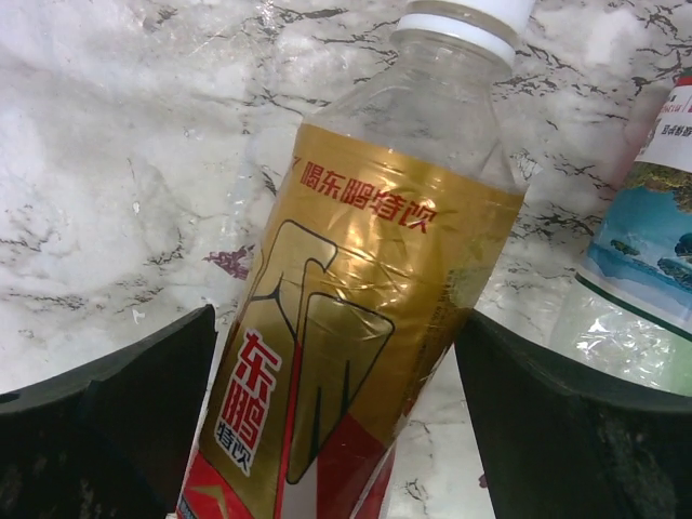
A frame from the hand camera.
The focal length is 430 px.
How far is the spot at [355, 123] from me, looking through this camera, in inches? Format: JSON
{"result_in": 3.7}
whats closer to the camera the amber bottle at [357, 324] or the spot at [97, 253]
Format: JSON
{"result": "amber bottle at [357, 324]"}
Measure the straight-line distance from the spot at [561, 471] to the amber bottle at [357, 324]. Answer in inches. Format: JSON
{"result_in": 1.8}
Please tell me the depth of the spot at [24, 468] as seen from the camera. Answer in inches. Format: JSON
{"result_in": 2.5}
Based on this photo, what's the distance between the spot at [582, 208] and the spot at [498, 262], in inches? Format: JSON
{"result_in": 1.4}
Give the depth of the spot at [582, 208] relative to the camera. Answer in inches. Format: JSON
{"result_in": 6.0}
